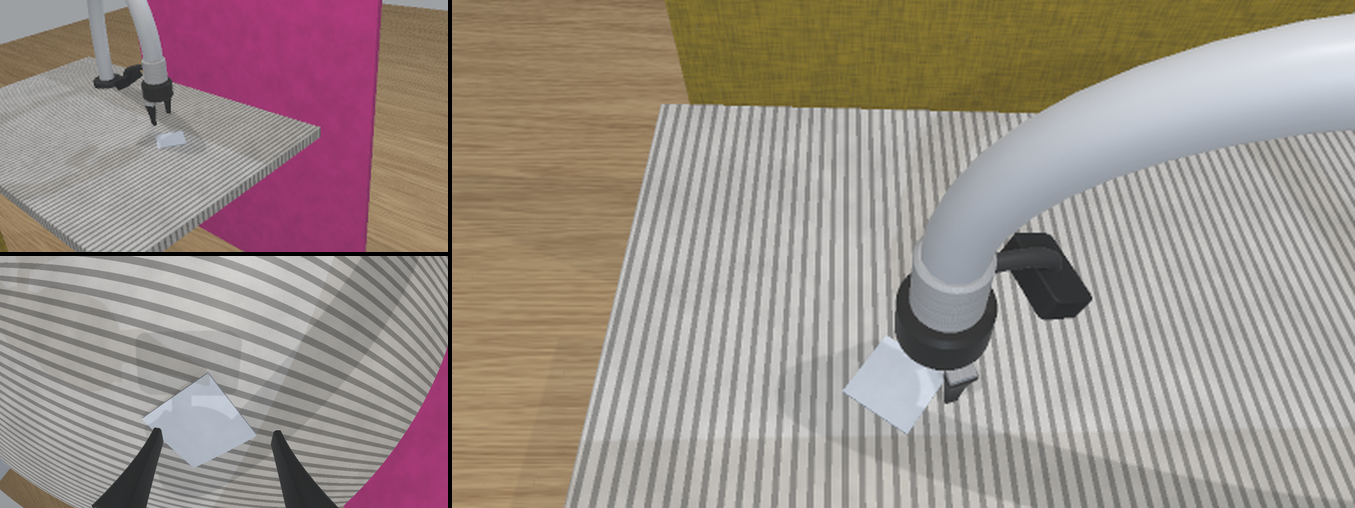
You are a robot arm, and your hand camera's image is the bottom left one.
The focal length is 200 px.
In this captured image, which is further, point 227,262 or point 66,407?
point 66,407

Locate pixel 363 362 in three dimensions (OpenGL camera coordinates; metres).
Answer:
(0.120, 0.017, -0.145)

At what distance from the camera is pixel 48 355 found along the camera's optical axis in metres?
0.132

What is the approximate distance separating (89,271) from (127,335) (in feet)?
0.199

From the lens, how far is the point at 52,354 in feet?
0.435

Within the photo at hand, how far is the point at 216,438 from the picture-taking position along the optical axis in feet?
0.545

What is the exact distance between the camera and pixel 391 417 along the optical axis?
0.172m

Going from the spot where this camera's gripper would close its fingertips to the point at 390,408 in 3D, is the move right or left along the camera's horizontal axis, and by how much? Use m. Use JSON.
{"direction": "right", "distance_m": 0.188}

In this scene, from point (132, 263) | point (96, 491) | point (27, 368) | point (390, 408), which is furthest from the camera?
point (96, 491)

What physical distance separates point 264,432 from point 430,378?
22.7 centimetres

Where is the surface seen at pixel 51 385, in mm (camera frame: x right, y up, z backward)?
(-167, -4, -144)

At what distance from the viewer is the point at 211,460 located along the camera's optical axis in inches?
7.09

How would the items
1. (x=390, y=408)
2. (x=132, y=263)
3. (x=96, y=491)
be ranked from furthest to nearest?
(x=96, y=491)
(x=390, y=408)
(x=132, y=263)

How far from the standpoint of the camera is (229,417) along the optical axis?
0.158 meters

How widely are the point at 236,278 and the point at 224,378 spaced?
72 mm

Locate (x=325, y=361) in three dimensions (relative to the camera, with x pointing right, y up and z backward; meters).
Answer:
(0.080, 0.016, -0.144)

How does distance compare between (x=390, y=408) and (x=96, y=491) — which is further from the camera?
(x=96, y=491)

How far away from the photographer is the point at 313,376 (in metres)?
0.149

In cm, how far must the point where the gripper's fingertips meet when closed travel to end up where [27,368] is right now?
20.5

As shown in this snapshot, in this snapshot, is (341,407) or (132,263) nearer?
(132,263)

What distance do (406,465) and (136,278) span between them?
0.607 metres

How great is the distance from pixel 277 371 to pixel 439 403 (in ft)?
1.571

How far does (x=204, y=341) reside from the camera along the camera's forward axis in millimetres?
136

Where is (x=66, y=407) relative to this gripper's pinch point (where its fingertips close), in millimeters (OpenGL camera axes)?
(-151, 6, -44)

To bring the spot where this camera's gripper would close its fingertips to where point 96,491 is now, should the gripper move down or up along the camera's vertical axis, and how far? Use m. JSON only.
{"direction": "down", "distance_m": 0.118}

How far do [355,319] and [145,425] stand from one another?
19.6 centimetres

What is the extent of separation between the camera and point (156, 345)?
5.33 inches
